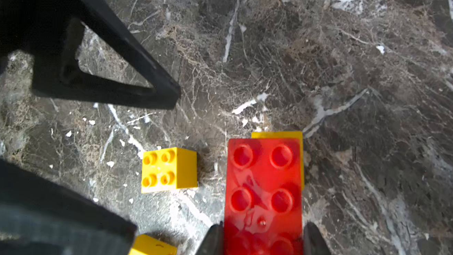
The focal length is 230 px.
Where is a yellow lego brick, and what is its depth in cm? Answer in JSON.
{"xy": [168, 165], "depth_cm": 19.2}
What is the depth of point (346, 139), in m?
0.207
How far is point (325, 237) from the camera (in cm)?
19.1
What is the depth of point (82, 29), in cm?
12.7
